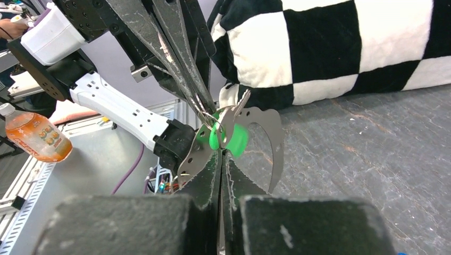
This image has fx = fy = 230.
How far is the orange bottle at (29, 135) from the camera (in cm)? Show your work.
True size ~ 10.1 cm
Opposite edges: (21, 147), (43, 117)
Size in the image = sqrt((43 - 21)**2 + (147 - 117)**2) = 37 px
Depth = focal length * true size / size in the image = 230 * 10.1 / 37 = 62.8 cm
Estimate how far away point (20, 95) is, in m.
1.098
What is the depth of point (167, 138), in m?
0.457
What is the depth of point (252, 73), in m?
0.544
